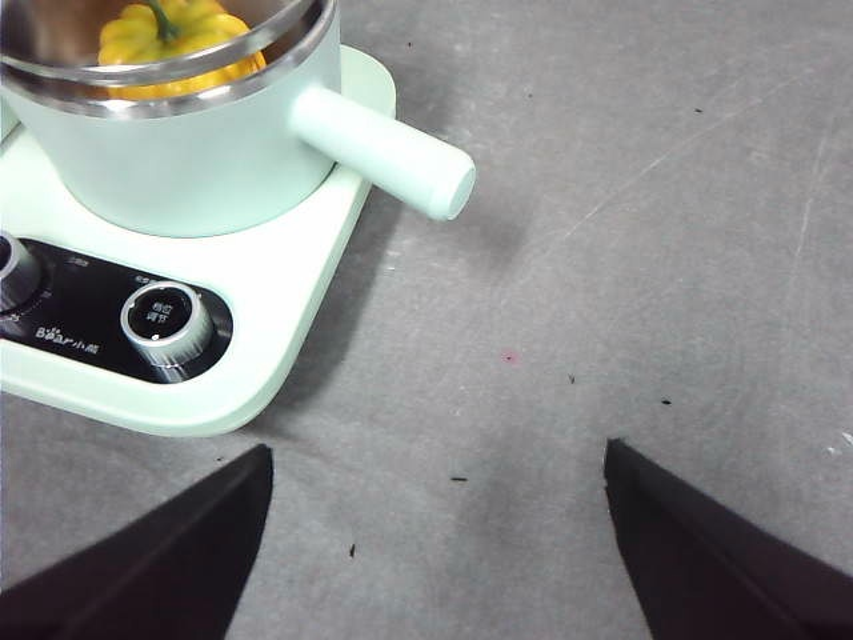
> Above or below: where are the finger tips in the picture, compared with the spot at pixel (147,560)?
Above.
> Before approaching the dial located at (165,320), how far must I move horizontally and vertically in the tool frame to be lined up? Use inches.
4.6 in to the left, then 0.9 in down.
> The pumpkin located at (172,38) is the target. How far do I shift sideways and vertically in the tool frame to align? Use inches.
5.1 in to the left, then 3.7 in up.
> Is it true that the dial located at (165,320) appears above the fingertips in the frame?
Yes.
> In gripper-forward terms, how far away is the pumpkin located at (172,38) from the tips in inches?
8.7 in.
